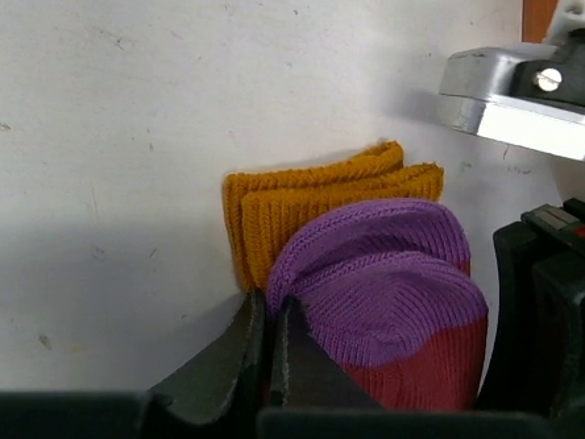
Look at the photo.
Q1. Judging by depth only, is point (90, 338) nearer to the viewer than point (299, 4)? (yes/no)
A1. yes

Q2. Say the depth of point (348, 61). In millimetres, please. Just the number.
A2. 180

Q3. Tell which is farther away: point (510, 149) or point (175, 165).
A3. point (510, 149)

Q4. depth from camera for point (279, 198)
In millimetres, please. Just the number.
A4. 153

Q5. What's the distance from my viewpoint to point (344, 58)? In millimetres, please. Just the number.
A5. 179

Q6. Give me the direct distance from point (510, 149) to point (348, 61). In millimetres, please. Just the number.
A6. 101

